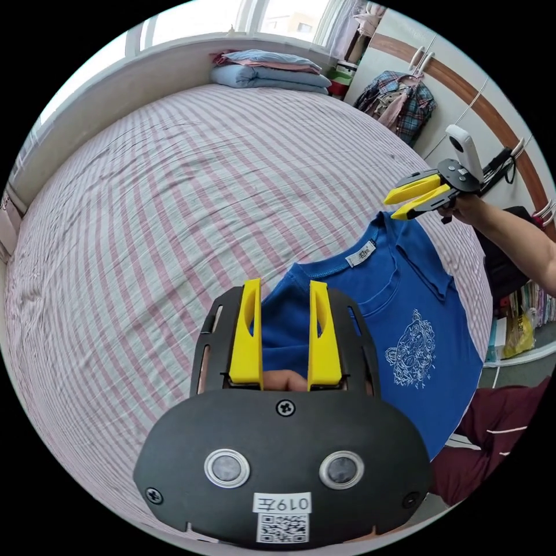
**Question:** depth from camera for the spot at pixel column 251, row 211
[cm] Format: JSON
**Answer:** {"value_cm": 23.9}

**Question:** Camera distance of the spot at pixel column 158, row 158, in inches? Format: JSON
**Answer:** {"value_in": 9.4}

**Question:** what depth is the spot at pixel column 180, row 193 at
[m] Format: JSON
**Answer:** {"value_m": 0.229}

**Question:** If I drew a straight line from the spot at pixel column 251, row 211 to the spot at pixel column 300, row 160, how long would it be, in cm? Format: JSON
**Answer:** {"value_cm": 18.7}

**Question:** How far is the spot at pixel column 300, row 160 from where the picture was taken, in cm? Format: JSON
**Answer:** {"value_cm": 29.5}

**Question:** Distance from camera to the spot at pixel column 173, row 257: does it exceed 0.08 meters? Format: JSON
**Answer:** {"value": true}

